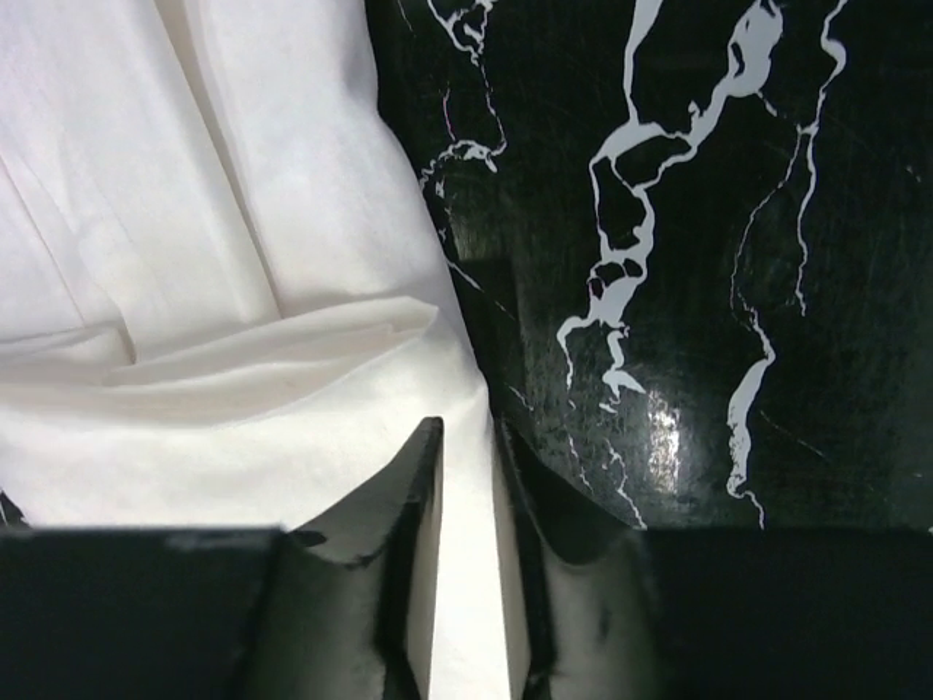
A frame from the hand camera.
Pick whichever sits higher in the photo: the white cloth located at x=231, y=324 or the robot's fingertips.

In the photo, the white cloth located at x=231, y=324 appears higher than the robot's fingertips.

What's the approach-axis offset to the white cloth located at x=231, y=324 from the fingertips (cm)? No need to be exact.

6 cm along the approach axis.

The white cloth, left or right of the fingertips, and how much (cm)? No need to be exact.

8 cm left, more or less.

